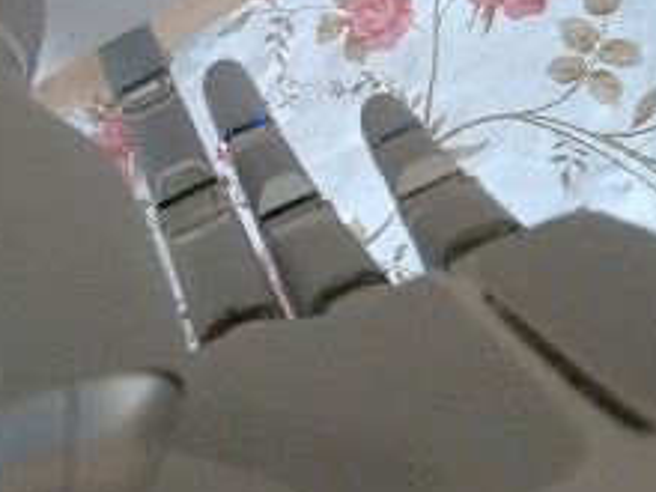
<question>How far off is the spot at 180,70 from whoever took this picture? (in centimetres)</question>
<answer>54.8 cm.</answer>
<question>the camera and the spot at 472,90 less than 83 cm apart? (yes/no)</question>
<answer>Yes.</answer>
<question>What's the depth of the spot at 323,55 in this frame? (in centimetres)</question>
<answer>49.7 cm.</answer>
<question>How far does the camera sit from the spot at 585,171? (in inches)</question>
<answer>17.9 in.</answer>
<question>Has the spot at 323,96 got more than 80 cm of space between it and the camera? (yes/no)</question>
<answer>No.</answer>
